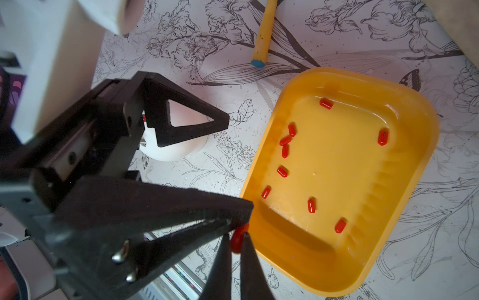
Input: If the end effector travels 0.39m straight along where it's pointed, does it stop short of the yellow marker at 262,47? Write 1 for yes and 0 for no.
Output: 0
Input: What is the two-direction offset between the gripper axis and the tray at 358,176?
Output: 0.176m right, 0.056m down.
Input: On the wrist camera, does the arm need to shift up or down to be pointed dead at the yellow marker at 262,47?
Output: Up.
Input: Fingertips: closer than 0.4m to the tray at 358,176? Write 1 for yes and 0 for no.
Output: 1
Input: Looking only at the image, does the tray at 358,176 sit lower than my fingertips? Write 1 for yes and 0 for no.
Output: 0.
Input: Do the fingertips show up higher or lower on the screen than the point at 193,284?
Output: Higher.
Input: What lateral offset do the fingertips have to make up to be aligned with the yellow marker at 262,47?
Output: 0.042m right.
